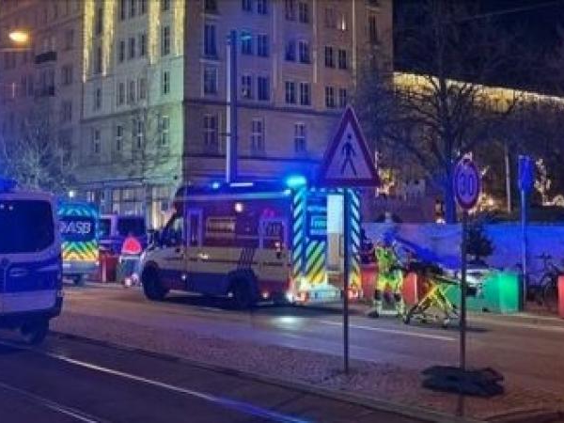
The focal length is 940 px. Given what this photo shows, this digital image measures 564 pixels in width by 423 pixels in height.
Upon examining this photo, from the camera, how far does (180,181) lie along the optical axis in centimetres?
6036

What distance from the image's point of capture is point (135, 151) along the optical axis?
6168cm

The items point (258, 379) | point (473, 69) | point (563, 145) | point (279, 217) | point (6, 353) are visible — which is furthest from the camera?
point (473, 69)

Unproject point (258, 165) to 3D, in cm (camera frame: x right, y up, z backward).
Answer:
(-157, 310, -6411)

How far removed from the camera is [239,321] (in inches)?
721

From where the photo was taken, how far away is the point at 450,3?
4145 centimetres

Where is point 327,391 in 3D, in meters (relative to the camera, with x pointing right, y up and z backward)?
(0.49, -1.93, -10.12)

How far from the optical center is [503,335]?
53.9ft

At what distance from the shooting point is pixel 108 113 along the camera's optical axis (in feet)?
222

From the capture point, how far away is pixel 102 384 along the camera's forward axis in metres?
10.8

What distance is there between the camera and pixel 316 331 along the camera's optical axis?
16.7 m

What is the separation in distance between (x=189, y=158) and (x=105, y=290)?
3336 centimetres

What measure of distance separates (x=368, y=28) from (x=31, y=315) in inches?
2411

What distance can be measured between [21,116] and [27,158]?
17.3 m

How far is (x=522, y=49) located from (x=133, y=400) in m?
34.5

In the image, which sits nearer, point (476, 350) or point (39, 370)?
point (39, 370)

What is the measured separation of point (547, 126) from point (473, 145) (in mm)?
7492

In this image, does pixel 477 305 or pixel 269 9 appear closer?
pixel 477 305

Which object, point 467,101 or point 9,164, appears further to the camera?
point 9,164

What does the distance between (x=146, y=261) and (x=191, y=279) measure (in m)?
2.00

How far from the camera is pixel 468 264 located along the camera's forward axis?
84.6 feet

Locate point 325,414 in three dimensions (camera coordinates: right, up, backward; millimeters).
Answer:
(427, -1980, -9236)

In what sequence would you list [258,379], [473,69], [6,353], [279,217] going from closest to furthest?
[258,379], [6,353], [279,217], [473,69]
